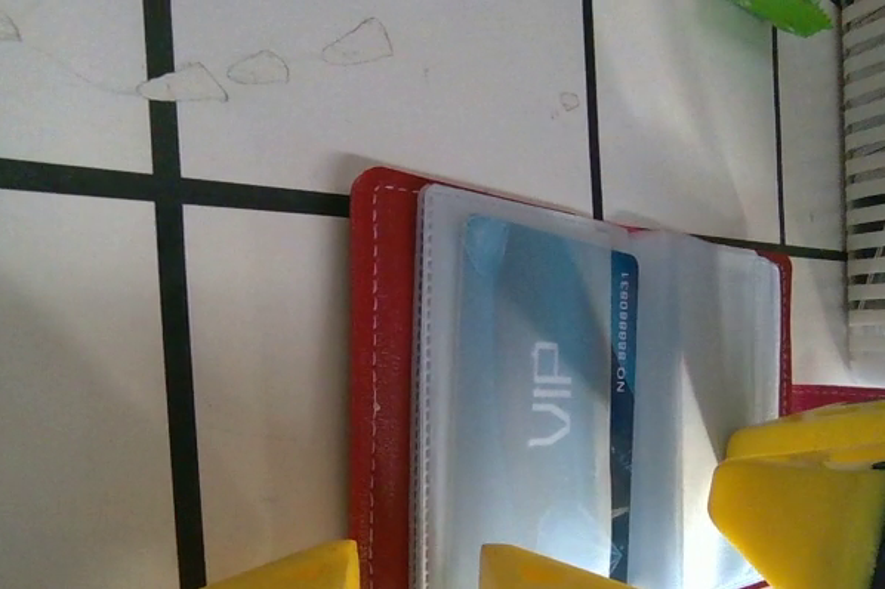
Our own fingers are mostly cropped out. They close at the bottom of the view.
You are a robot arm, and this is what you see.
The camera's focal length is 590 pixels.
distance, fingertips to the blue VIP card @ (x=545, y=363) (centimeters):
4.6
